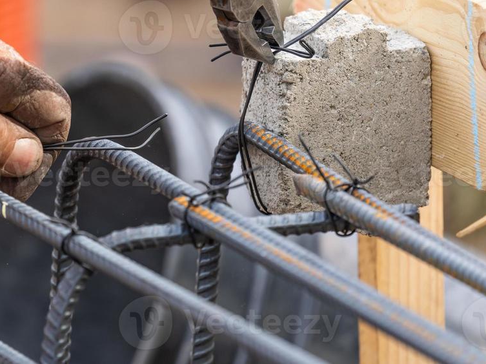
distance from camera to the concrete spacer block = 89.9 cm
